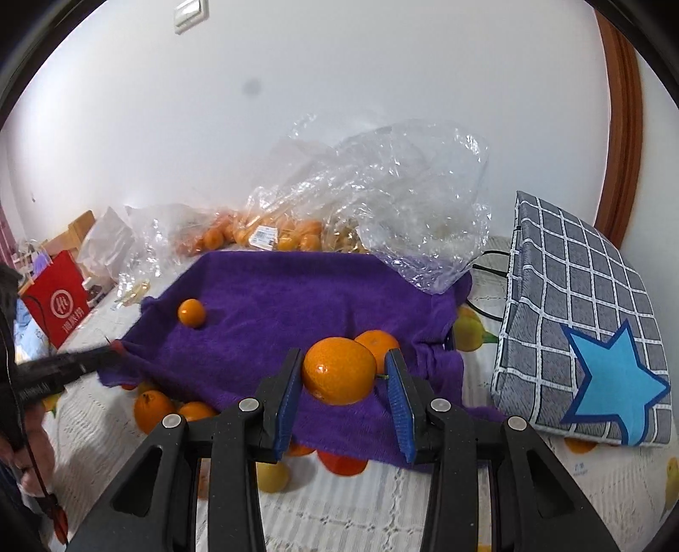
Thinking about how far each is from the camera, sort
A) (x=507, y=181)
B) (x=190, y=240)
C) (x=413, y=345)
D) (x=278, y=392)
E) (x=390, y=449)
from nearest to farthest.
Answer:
(x=278, y=392), (x=390, y=449), (x=413, y=345), (x=507, y=181), (x=190, y=240)

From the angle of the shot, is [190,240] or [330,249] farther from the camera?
[190,240]

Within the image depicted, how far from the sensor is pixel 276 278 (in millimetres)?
336

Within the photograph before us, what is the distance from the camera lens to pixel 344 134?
14.96 inches

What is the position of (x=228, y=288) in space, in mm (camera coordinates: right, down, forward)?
(-158, 0, 332)

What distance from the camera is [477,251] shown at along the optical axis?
0.241m

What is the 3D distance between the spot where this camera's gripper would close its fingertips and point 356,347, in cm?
2.0

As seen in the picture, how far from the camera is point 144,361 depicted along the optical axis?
187 mm

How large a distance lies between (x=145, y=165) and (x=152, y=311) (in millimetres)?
498

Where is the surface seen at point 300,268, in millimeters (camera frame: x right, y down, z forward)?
(-56, -25, 328)

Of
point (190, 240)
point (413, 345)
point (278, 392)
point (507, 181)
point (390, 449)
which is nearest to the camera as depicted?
point (278, 392)

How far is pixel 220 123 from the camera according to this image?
39.6cm

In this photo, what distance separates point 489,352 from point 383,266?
151mm

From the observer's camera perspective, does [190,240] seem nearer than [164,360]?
No

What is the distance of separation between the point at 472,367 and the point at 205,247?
0.466m

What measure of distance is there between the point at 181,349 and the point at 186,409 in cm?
10.4

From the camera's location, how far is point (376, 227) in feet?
1.039

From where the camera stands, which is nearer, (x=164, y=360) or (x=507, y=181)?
(x=164, y=360)

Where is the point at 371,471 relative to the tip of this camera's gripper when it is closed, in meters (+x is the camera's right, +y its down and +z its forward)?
(0.017, 0.089, 0.017)

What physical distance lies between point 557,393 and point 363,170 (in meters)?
0.363

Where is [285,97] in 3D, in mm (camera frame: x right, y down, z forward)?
(-101, -328, 352)

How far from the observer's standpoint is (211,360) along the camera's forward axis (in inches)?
9.07

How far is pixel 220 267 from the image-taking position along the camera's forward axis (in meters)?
0.347

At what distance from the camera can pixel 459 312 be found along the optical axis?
0.881 feet

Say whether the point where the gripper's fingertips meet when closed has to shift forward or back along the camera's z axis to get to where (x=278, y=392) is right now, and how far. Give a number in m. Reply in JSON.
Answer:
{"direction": "back", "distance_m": 0.047}

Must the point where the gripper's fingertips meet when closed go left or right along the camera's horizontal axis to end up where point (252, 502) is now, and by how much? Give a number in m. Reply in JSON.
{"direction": "left", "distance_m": 0.022}

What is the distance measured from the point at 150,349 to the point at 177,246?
0.225 metres
